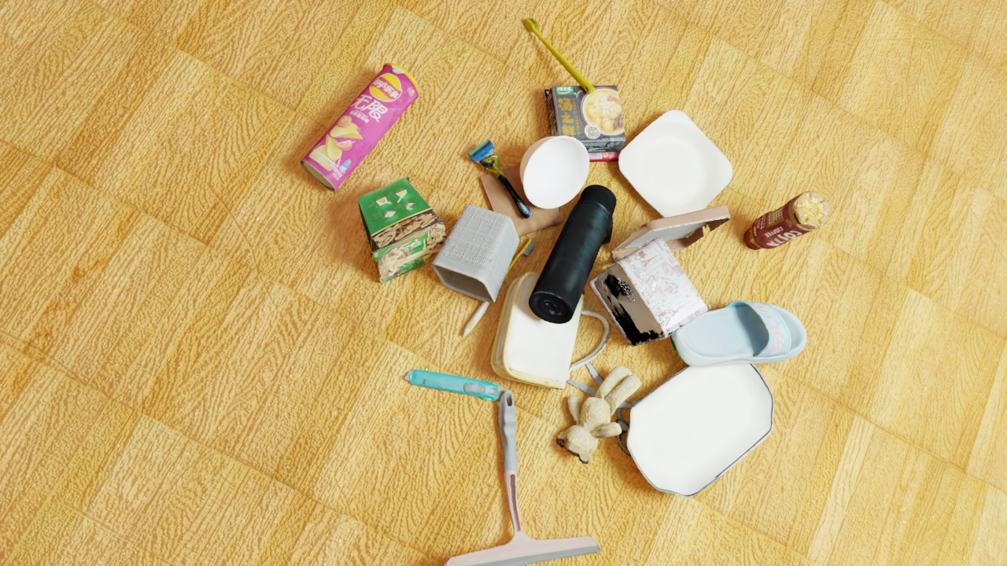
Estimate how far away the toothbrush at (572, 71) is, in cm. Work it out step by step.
Edge pixels: (526, 18), (590, 93)
Physical span across the line of sight ≈ 16.2 cm
Apparent span = √((590 − 526)² + (93 − 18)²) = 99 px
Focal length ≈ 720 px
Depth = focal length × physical span / apparent span = 720 × 16.2 / 99 = 117.8 cm
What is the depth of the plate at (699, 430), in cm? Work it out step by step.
Edge pixels: (638, 468), (762, 378)
Physical span across the line of sight ≈ 23.8 cm
Apparent span = √((762 − 638)² + (468 − 378)²) = 153 px
Depth = focal length × physical span / apparent span = 720 × 23.8 / 153 = 112.0 cm
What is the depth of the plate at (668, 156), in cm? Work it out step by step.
Edge pixels: (640, 132), (709, 205)
Physical span across the line of sight ≈ 16.7 cm
Apparent span = √((709 − 640)² + (205 − 132)²) = 100 px
Depth = focal length × physical span / apparent span = 720 × 16.7 / 100 = 120.2 cm
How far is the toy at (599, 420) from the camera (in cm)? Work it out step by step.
Edge pixels: (560, 446), (637, 377)
Physical span across the line of sight ≈ 15.6 cm
Apparent span = √((637 − 560)² + (446 − 377)²) = 103 px
Depth = focal length × physical span / apparent span = 720 × 15.6 / 103 = 109.0 cm
